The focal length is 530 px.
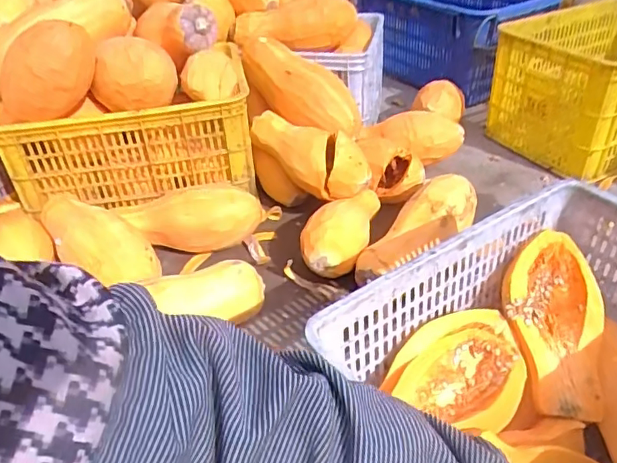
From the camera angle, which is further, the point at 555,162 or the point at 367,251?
the point at 555,162

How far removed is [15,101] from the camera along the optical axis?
1.047 metres

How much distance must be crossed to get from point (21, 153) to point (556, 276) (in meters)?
1.041

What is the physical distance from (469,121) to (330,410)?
5.012 feet

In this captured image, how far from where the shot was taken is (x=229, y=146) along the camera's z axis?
1.160 m

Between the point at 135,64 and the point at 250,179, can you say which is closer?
the point at 135,64

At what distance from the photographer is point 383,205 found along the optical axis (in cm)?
125.8

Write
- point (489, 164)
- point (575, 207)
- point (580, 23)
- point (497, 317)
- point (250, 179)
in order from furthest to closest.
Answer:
1. point (580, 23)
2. point (489, 164)
3. point (250, 179)
4. point (575, 207)
5. point (497, 317)

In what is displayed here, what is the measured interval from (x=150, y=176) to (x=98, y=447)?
103.6 cm

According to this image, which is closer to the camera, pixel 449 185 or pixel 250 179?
pixel 449 185

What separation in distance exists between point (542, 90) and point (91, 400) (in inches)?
58.88

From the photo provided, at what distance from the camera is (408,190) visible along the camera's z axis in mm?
1217

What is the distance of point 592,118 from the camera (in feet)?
4.269

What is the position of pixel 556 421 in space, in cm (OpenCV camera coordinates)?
(32.8, 25.2, 70.8)

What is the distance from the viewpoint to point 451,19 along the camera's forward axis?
1.619 meters

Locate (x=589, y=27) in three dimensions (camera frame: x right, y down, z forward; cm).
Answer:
(85.4, -62.2, 162.6)

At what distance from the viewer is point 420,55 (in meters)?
1.699

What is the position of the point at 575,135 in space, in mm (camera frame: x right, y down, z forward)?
(683, -245, 1366)

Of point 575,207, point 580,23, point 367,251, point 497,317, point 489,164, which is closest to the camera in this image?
point 497,317

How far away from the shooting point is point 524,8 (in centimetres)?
152.0

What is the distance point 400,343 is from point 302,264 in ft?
1.257

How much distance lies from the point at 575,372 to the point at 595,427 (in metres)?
0.074

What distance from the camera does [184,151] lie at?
1166 millimetres
